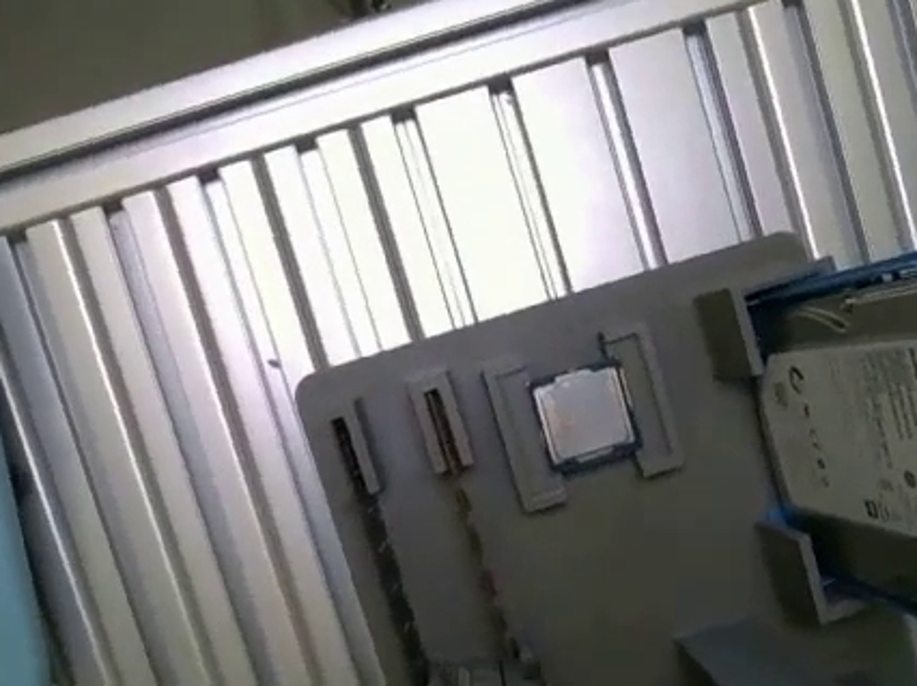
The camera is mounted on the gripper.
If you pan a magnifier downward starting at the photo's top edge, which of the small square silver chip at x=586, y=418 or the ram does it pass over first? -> the small square silver chip
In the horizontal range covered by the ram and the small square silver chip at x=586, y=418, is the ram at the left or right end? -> left
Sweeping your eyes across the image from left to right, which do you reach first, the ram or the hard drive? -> the ram
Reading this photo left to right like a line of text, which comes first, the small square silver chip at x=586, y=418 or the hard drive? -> the small square silver chip
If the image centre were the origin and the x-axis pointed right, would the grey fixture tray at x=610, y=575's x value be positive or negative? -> positive
